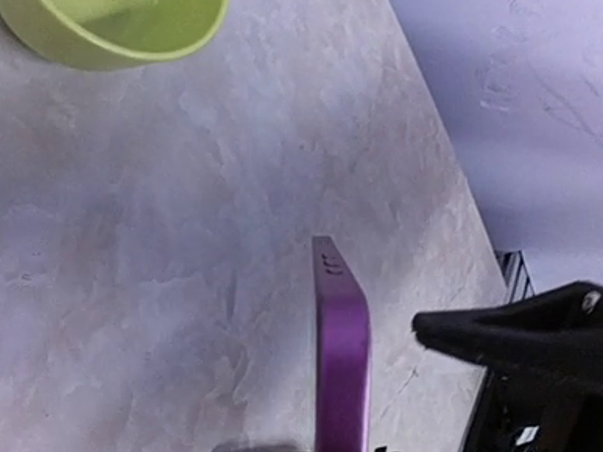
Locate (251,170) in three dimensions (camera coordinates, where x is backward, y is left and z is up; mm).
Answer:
(-298, 27, 30)

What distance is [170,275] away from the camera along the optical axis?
24.0cm

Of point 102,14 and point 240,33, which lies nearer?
point 102,14

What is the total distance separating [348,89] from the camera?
0.40 meters

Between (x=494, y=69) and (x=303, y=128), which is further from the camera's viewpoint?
(x=494, y=69)

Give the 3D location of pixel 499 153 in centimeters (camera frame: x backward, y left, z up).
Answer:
(-61.4, -23.2, 8.4)

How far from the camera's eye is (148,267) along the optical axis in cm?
23.2

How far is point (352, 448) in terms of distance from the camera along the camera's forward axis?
3.09 inches

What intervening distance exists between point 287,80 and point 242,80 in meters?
0.04

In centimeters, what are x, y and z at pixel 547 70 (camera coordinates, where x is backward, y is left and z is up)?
(-54.0, -26.6, 16.7)

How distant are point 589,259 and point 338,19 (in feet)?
1.47

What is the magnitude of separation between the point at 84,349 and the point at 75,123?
0.302ft

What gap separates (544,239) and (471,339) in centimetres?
56.4

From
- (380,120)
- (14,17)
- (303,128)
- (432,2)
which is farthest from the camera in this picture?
(432,2)

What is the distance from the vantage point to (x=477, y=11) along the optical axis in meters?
0.54

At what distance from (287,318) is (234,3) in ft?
0.61

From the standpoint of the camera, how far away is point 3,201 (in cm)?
18.3

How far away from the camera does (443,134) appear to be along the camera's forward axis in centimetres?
53.8

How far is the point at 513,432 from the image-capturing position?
479 mm

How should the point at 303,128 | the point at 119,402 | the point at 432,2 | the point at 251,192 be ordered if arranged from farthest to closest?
the point at 432,2 → the point at 303,128 → the point at 251,192 → the point at 119,402

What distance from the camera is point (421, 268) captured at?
0.43 metres

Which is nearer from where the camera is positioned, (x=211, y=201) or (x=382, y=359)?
(x=211, y=201)

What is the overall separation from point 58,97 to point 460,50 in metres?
0.48
